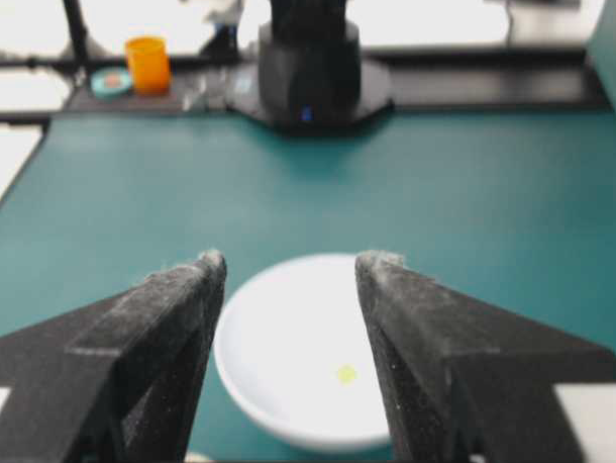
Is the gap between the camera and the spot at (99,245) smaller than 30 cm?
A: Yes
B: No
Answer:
B: No
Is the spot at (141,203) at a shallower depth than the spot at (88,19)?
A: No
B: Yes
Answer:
B: Yes
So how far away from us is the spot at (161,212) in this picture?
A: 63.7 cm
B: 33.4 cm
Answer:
A: 63.7 cm
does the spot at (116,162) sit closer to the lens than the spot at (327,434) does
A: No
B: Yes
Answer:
A: No
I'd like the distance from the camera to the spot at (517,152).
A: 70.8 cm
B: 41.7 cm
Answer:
A: 70.8 cm
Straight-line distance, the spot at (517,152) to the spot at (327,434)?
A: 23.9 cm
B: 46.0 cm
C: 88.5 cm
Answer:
B: 46.0 cm
